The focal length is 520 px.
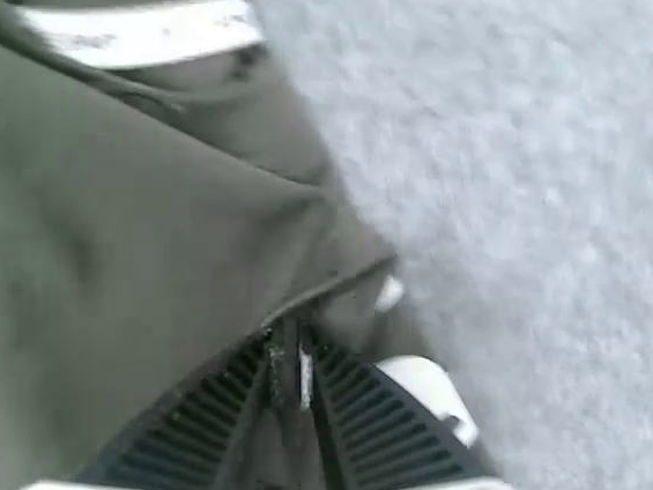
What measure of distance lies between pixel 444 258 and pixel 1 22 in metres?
0.13

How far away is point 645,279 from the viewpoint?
201 millimetres

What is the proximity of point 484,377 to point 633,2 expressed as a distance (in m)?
0.16

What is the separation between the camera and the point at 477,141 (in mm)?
176

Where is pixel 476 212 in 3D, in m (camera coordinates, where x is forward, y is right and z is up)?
(0.174, 0.050, 0.011)

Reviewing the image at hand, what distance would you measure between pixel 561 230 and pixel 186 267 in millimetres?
133

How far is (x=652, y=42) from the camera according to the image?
20.8cm

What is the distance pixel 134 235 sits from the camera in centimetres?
12.2

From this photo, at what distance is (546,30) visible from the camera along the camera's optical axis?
187 millimetres

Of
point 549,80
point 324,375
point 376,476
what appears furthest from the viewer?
point 549,80

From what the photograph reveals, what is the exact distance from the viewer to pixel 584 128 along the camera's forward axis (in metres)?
0.19

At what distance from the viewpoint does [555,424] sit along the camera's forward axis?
0.599ft

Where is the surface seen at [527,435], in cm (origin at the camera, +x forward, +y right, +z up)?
(17.8, 6.9, -6.5)

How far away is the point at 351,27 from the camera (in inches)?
6.32

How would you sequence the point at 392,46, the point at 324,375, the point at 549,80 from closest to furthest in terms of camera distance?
the point at 324,375, the point at 392,46, the point at 549,80

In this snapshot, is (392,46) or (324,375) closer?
(324,375)

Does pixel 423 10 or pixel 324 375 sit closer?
pixel 324 375

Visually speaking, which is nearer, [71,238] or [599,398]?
[71,238]

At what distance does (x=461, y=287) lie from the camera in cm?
17.1

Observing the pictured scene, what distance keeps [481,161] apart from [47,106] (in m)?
0.13

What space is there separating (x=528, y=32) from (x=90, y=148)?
0.15 metres

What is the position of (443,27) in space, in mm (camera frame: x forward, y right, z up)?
(173, 39, 72)

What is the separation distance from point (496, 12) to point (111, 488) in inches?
7.08
